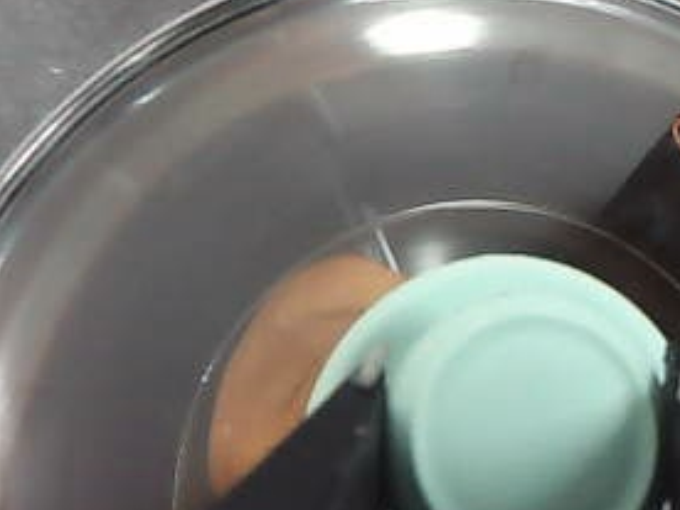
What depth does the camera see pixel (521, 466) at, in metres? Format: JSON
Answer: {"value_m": 0.110}
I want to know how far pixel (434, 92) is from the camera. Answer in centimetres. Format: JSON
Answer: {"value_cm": 17.5}
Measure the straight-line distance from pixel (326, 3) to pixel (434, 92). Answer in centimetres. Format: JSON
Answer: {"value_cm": 2.2}
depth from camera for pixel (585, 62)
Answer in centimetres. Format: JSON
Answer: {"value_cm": 17.0}
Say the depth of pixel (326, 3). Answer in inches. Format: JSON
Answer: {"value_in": 6.7}
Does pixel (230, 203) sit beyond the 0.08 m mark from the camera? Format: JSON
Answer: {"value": true}
